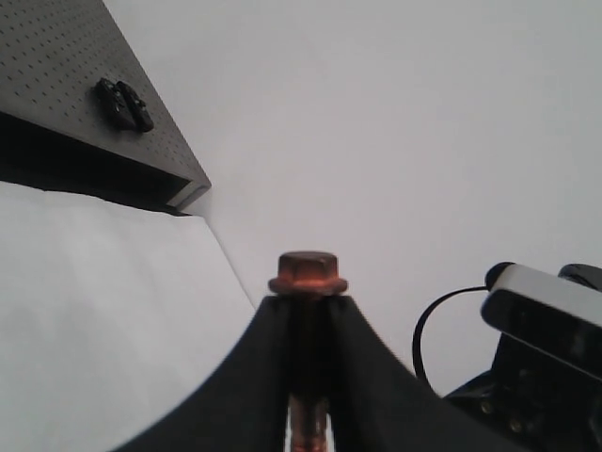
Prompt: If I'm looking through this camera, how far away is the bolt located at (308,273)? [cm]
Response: 11.0

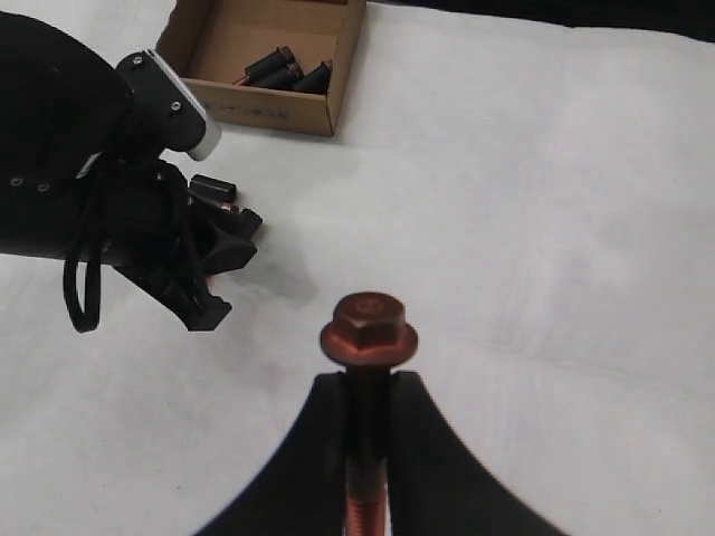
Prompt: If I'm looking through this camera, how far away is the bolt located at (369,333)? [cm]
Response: 10.0

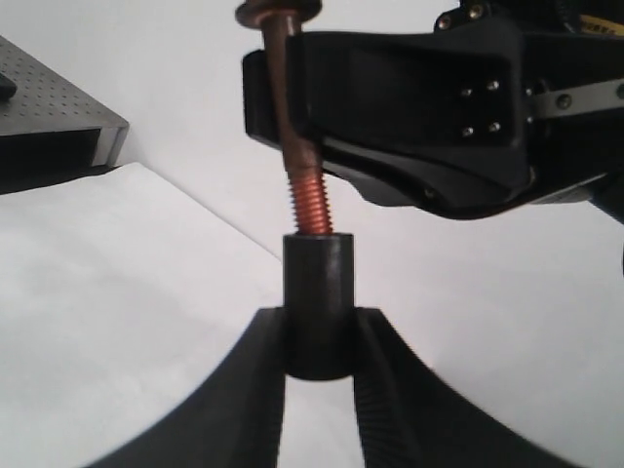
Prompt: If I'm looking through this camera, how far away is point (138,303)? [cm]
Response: 53.0

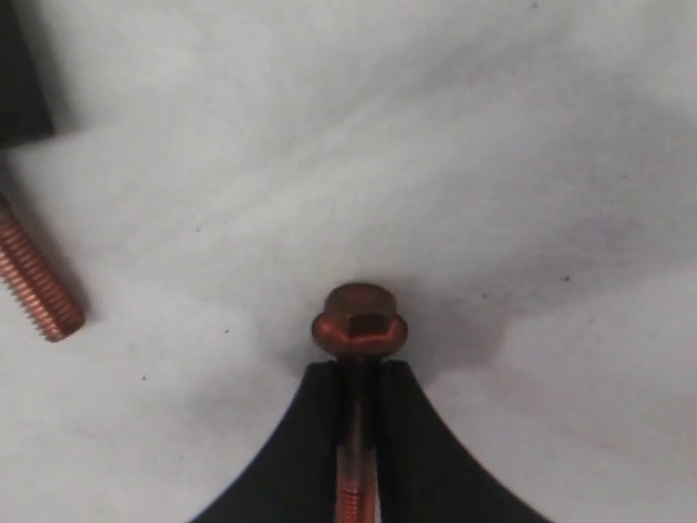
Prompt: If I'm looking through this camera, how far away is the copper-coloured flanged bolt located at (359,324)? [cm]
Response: 10.2

